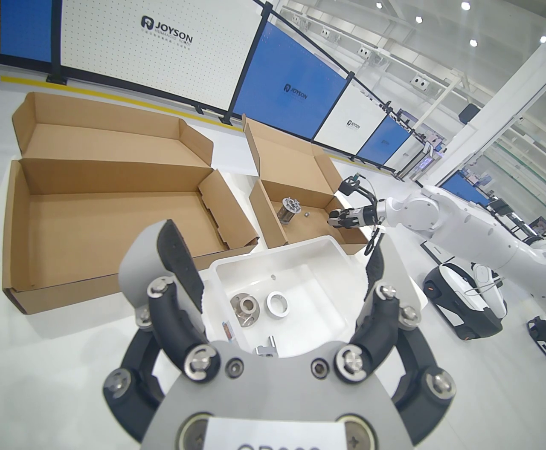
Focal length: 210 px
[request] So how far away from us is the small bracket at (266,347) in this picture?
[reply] About 0.32 meters.
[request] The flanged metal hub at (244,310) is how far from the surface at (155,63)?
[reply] About 1.80 meters.
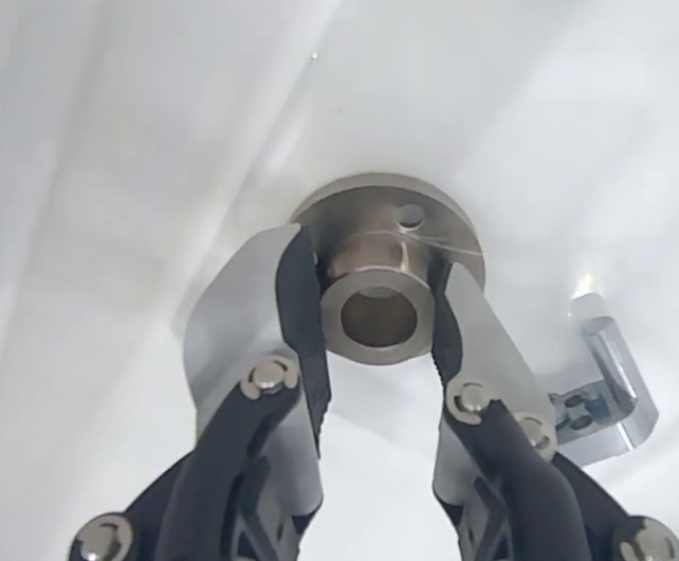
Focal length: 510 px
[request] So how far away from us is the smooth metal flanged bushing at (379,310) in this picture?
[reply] About 0.13 meters.
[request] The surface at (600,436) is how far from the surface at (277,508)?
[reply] About 0.10 meters.
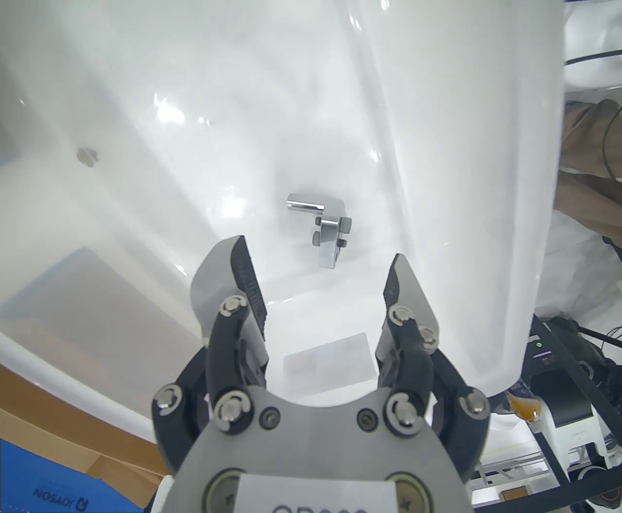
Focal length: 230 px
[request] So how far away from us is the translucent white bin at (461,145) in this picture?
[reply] About 0.13 meters.
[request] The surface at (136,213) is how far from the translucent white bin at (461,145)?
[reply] About 0.21 meters.
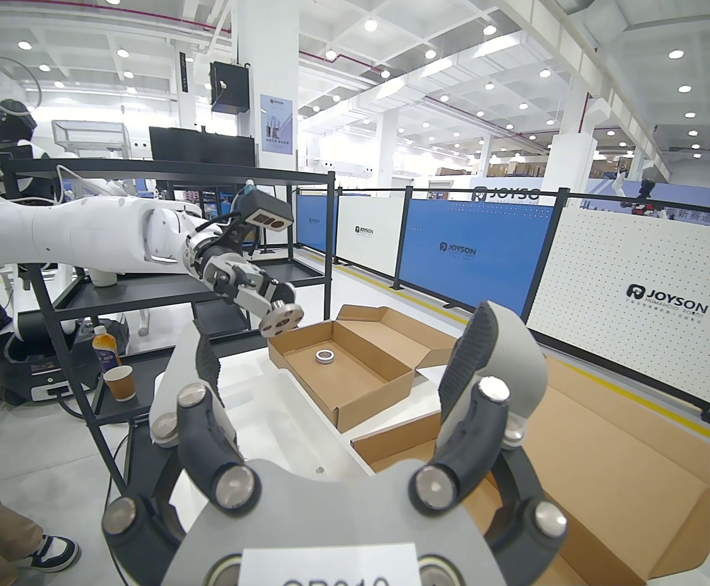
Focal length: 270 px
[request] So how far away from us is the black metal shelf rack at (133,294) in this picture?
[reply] About 0.75 meters.
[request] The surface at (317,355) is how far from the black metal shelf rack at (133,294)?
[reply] About 0.56 meters.
